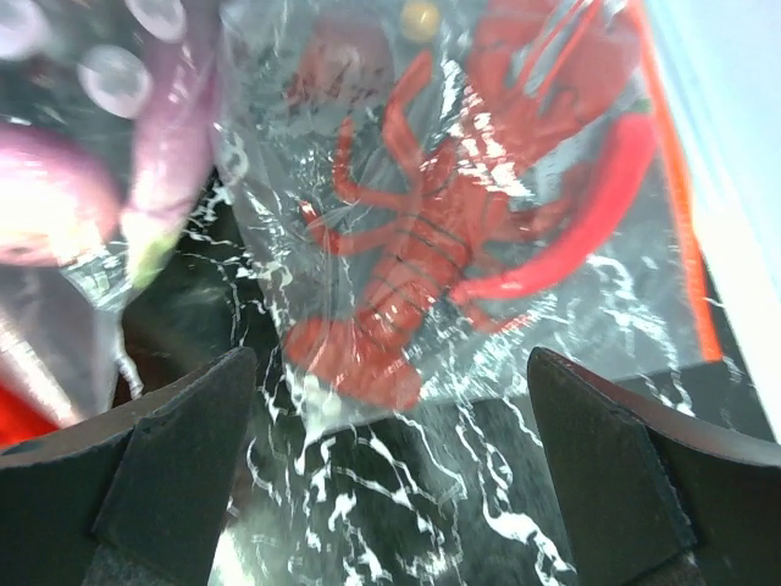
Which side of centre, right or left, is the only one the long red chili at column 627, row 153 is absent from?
left
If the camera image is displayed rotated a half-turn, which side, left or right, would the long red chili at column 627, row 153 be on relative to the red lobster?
left
